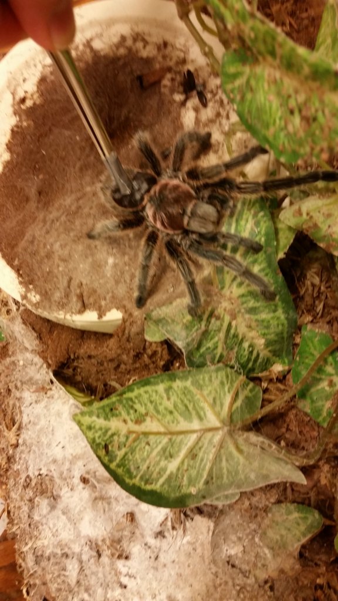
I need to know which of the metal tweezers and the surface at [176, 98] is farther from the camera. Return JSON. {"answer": "surface at [176, 98]"}
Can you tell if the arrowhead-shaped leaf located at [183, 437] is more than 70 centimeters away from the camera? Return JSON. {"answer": false}
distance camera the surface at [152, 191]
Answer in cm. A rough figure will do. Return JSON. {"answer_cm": 36}
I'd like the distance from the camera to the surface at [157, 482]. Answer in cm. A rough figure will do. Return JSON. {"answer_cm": 32}
